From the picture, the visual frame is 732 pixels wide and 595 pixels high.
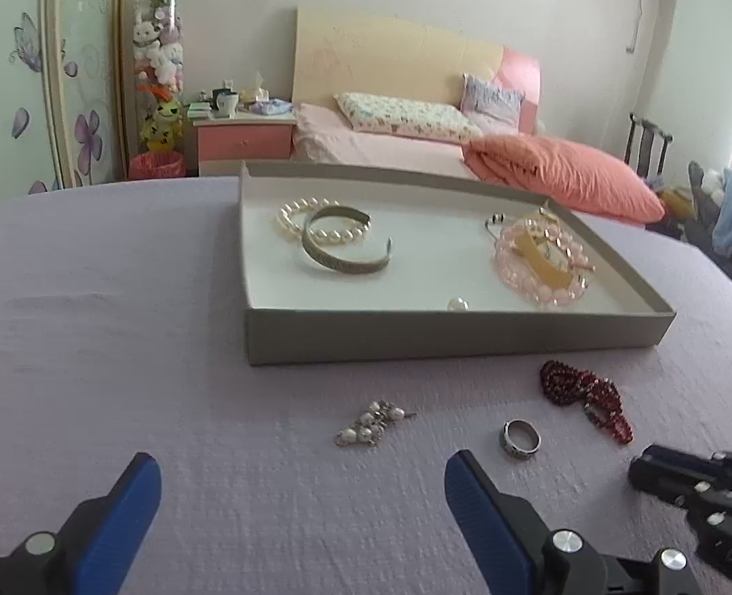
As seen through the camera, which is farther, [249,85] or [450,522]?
[249,85]

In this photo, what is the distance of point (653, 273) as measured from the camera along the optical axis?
0.43 meters

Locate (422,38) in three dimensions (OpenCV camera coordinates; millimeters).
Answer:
(356, -1423, 1956)

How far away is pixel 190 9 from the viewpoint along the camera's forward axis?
1585mm

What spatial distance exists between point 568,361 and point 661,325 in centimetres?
11.0

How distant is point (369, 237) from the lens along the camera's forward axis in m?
0.32

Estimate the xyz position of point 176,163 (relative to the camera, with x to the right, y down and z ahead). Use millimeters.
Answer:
(-811, -615, 1642)

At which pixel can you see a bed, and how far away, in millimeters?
[429,139], 1839 millimeters

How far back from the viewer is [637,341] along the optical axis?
275mm

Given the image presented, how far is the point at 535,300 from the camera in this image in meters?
0.30

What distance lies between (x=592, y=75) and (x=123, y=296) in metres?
3.23

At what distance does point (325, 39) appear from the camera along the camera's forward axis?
183.8 centimetres

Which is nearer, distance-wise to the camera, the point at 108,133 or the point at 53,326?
the point at 53,326

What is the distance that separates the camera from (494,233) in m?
0.38

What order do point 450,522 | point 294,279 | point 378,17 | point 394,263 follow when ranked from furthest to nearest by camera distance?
point 378,17 > point 394,263 > point 294,279 > point 450,522

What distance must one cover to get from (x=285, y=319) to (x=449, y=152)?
1759mm

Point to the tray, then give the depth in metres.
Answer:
(442, 332), 0.212 metres

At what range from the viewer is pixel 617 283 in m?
0.34

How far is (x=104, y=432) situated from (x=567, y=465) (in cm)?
22.3
